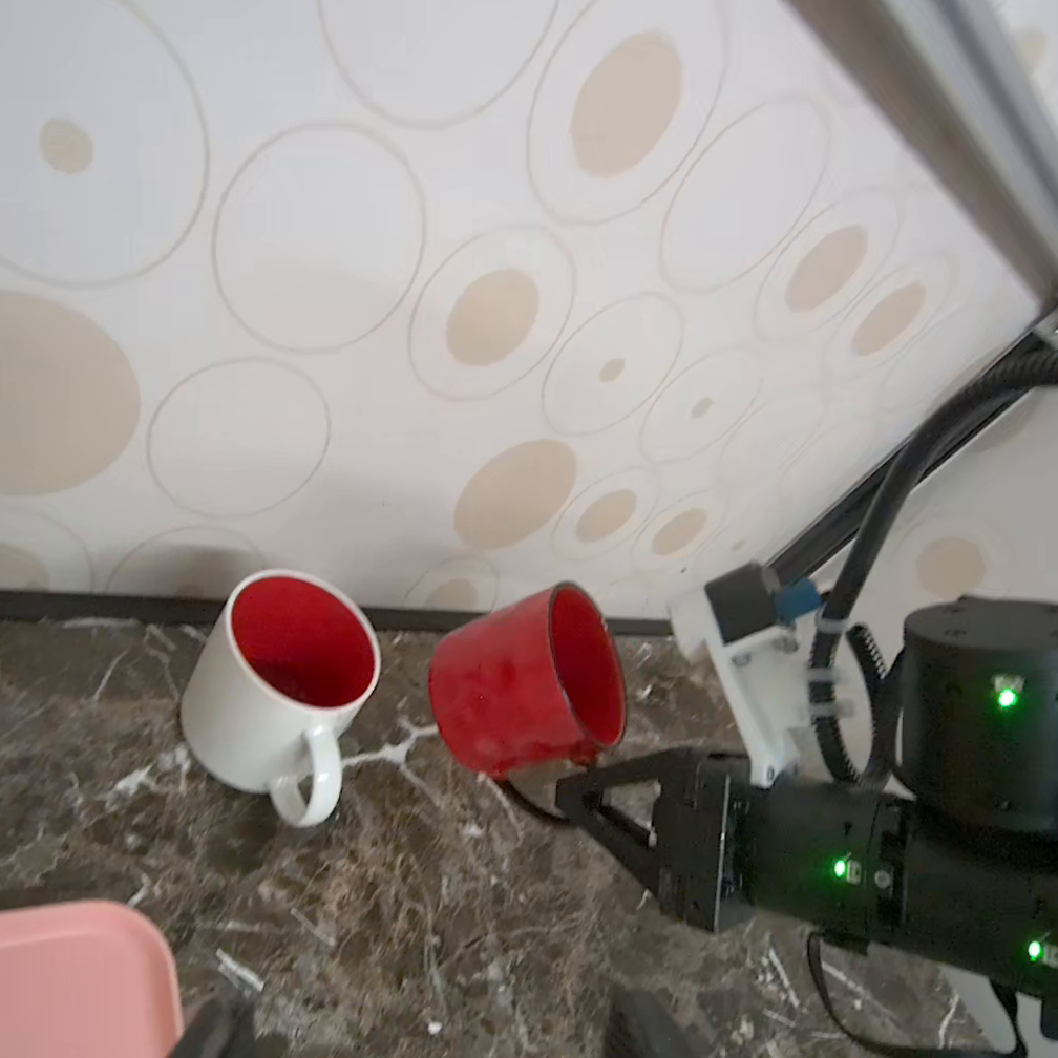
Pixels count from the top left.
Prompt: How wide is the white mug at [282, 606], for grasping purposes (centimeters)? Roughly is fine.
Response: approx. 8cm

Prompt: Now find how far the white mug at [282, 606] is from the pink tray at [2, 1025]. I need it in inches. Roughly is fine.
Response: approx. 8in

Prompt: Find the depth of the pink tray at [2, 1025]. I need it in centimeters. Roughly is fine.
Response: approx. 26cm

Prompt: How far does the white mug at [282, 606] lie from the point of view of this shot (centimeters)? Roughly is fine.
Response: approx. 38cm

